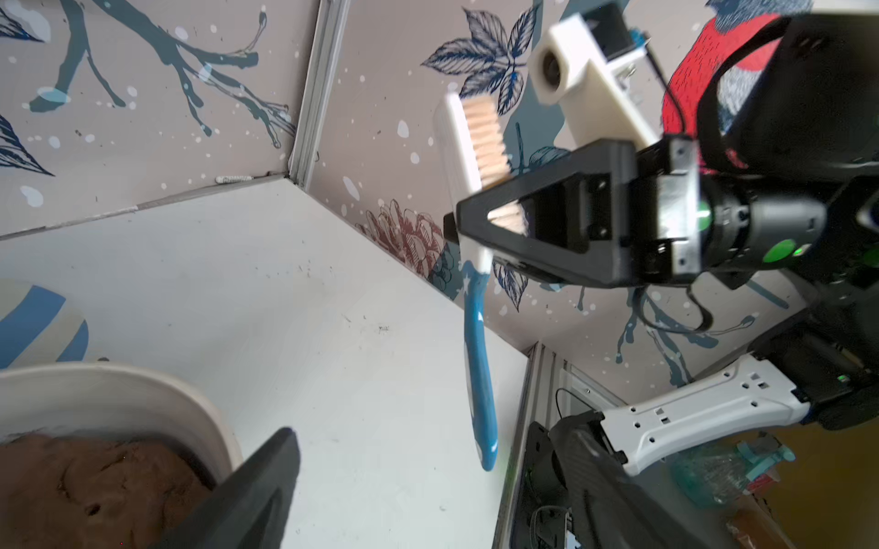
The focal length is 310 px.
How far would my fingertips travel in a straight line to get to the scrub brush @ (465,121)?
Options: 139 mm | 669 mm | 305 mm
139 mm
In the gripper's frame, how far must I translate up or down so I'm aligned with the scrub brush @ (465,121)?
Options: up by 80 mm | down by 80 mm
up by 80 mm
